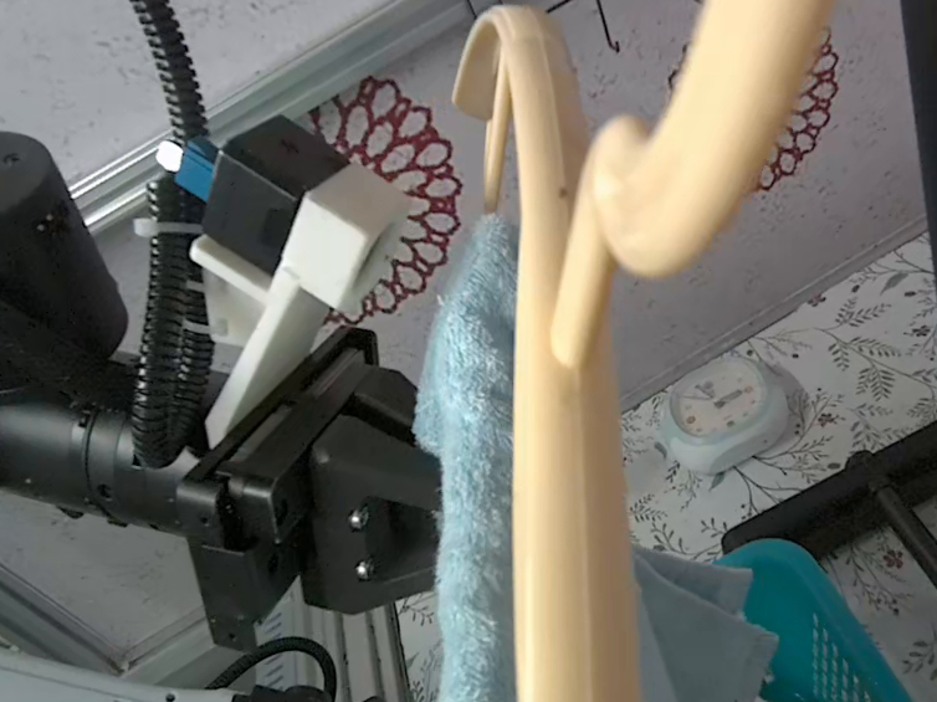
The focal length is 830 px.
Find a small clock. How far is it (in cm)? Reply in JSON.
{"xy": [731, 404], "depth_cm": 70.8}
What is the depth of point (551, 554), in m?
0.09
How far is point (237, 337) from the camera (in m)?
0.24
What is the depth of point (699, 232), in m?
0.07
